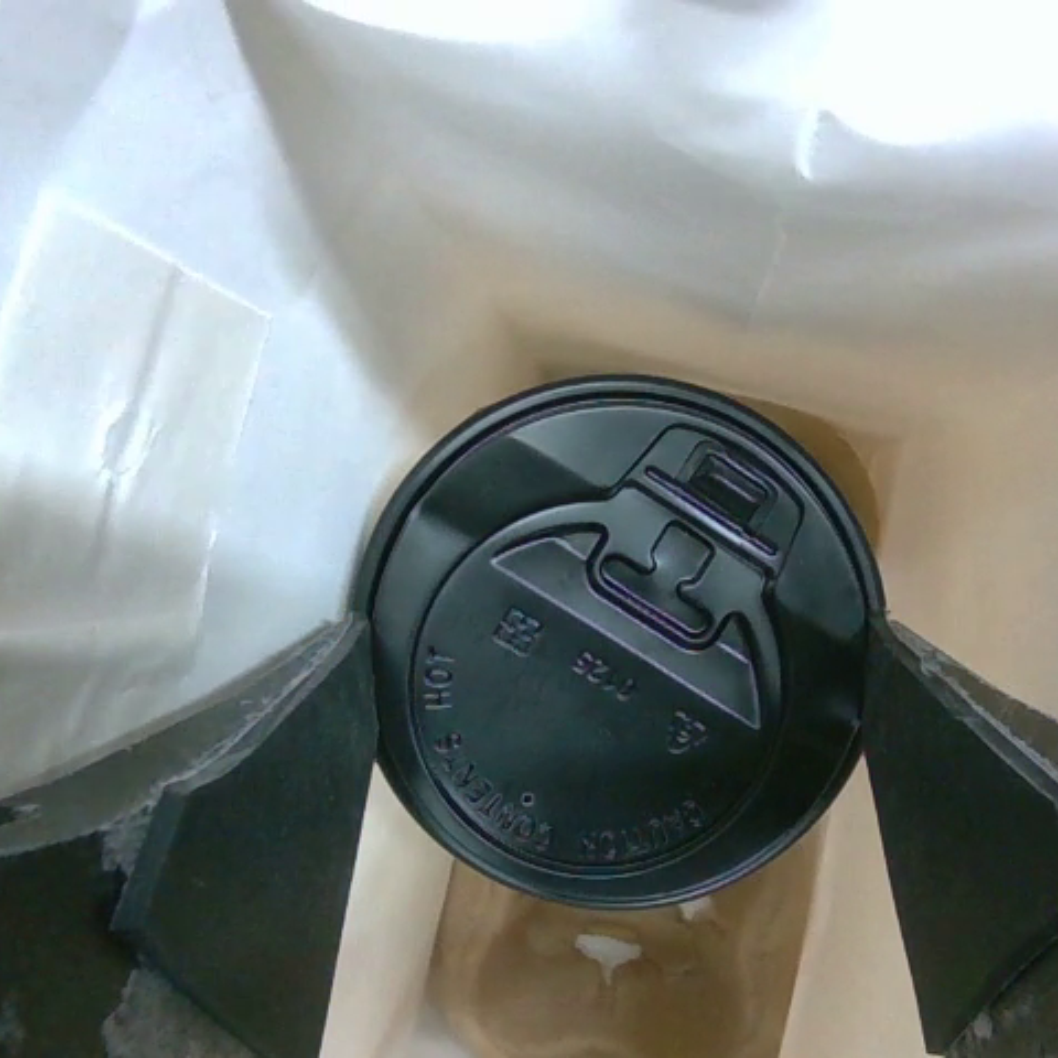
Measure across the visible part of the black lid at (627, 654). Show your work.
True size: about 8.3 cm
Opposite edges: (585, 379), (665, 902)
Size in pixels = sqrt((665 - 585)^2 + (902 - 379)^2) = 529 px
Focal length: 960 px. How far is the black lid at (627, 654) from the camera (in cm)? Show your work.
Distance = focal length * true size / size in pixels = 960 * 8.3 / 529 = 15.1 cm
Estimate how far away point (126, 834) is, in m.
0.072
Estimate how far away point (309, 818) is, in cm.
11.1
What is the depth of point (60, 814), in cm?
7.5
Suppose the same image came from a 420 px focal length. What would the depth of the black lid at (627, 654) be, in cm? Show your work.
Distance = focal length * true size / size in pixels = 420 * 8.3 / 529 = 6.6 cm
